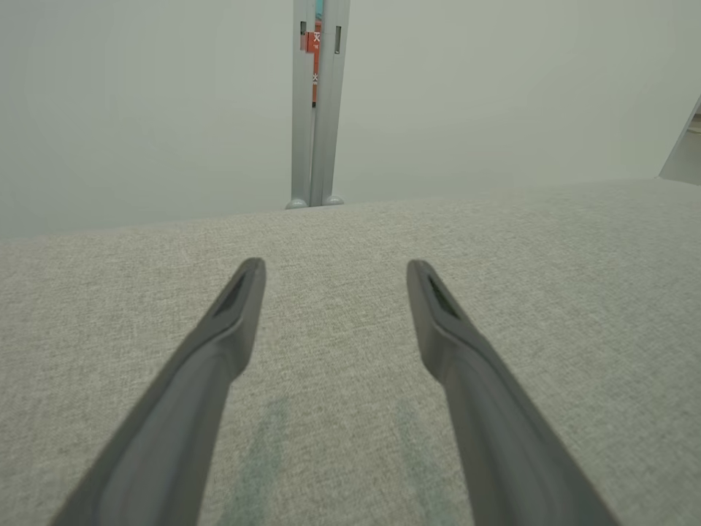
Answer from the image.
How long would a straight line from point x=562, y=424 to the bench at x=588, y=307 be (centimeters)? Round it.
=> 9 cm
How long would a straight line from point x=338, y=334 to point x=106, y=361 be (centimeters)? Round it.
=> 10 cm
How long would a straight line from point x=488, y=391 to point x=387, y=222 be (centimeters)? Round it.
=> 22 cm
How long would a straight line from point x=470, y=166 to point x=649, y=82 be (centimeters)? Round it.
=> 48 cm
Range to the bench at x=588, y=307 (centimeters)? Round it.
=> 20 cm
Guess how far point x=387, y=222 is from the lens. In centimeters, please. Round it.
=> 28 cm
